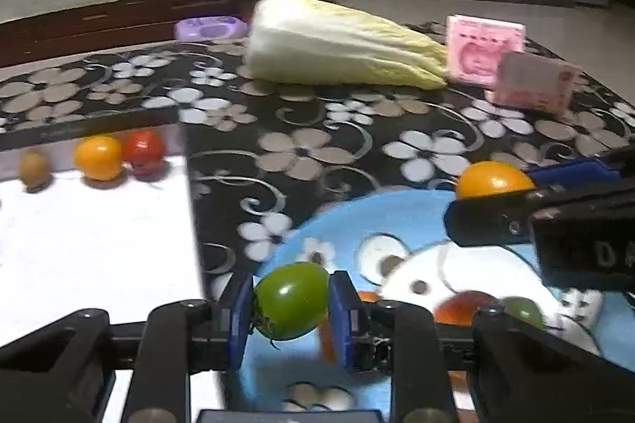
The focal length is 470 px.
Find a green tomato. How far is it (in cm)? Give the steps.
Position in the image: (293, 300)
Edges: (291, 263), (291, 339)
Size in the image = 339 − 263 = 76 px
True size ≈ 2.7 cm
Distance = focal length × true size / size in the image = 470 × 2.7 / 76 = 16.7 cm
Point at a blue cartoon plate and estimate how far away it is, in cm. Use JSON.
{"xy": [393, 219], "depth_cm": 27.2}
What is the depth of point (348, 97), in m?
0.445
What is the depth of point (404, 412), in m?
0.062
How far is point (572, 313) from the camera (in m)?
0.223
